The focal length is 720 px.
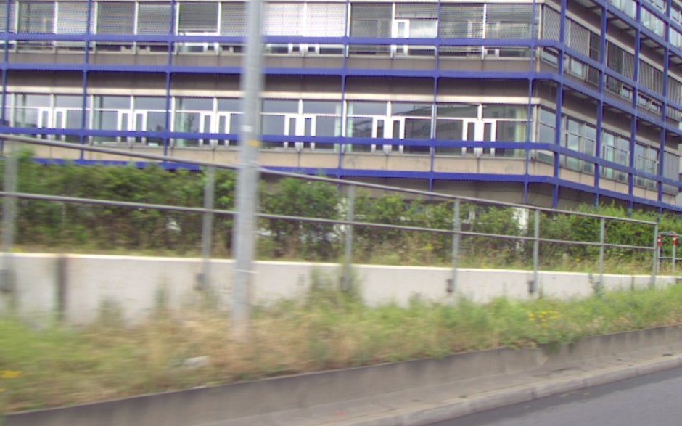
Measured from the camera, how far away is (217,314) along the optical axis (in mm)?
7172

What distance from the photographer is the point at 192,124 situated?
32.4m

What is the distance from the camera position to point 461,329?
7.70 meters

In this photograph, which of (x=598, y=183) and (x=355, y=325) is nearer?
(x=355, y=325)

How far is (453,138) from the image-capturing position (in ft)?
91.0

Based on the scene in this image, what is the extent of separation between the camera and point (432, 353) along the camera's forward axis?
7088 mm

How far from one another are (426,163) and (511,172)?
11.0 feet

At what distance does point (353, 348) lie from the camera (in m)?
6.70

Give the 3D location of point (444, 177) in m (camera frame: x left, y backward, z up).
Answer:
(-4.07, -28.53, 1.34)

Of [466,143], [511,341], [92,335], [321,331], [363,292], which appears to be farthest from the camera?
[466,143]

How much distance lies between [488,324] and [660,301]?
480 centimetres

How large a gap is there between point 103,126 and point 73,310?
86.4ft

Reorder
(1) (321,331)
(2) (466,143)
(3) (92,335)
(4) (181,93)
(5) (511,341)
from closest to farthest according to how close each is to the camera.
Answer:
(3) (92,335) < (1) (321,331) < (5) (511,341) < (2) (466,143) < (4) (181,93)

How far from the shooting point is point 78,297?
6.84 metres

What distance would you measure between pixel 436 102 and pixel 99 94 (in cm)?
1439

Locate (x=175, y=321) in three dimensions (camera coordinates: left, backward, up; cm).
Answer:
(150, -650, -96)

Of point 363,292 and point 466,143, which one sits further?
point 466,143

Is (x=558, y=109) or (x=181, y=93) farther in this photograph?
(x=181, y=93)

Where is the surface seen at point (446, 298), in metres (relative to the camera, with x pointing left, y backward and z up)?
(-1.49, -10.09, -1.16)

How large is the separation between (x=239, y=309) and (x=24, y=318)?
1920 millimetres

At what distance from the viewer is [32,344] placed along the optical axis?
5503 millimetres

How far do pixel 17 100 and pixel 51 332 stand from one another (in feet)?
92.9

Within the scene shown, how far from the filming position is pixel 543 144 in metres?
27.4
